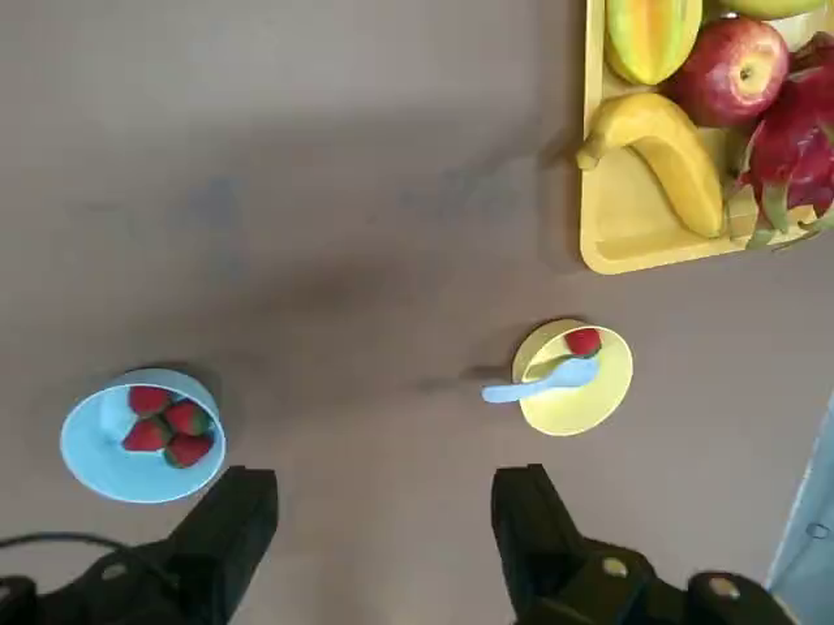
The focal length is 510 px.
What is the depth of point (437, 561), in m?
0.604
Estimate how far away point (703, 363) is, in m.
0.573
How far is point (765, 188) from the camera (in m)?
0.400
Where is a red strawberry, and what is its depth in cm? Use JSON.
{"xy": [184, 449], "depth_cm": 42.9}
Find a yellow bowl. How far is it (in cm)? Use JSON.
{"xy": [560, 410], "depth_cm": 51.4}
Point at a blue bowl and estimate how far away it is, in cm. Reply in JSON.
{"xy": [123, 475], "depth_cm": 42.8}
